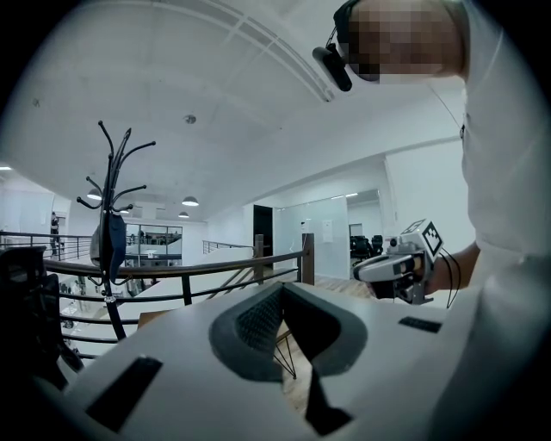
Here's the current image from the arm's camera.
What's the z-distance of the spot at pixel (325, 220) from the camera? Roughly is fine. 374 cm
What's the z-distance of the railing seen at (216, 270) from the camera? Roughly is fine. 100 cm
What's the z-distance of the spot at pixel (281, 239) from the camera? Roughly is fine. 485 cm
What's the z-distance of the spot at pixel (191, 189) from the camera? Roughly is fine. 483 cm
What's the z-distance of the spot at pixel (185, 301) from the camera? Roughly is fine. 80 cm
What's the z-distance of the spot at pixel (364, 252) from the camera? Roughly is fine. 427 cm
